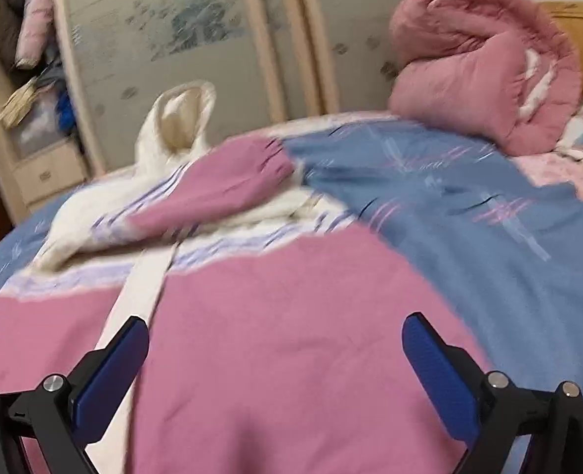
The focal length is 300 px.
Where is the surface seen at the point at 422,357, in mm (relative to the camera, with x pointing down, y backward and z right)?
(42, -94, 46)

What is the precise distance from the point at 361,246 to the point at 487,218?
6.67 inches

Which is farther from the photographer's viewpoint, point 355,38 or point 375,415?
point 355,38

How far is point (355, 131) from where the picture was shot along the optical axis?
80.8 cm

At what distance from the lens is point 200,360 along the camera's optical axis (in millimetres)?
200

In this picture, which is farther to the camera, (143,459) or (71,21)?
(71,21)

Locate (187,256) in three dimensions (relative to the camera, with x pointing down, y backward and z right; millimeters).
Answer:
(23, -347, -123)

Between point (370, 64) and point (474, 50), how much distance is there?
0.564 meters

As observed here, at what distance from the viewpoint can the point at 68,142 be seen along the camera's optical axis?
3.375 ft

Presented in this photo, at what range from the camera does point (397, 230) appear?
31.2 cm

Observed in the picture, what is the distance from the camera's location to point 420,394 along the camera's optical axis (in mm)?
156

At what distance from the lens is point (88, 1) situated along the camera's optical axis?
0.723 metres

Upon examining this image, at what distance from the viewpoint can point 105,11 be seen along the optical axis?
77.2cm

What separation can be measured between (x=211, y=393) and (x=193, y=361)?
0.106 ft

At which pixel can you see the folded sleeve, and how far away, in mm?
[228, 185], 398 mm

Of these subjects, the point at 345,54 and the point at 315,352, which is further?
the point at 345,54

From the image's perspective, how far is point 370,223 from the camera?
344mm

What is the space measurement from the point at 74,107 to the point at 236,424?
51.07 inches
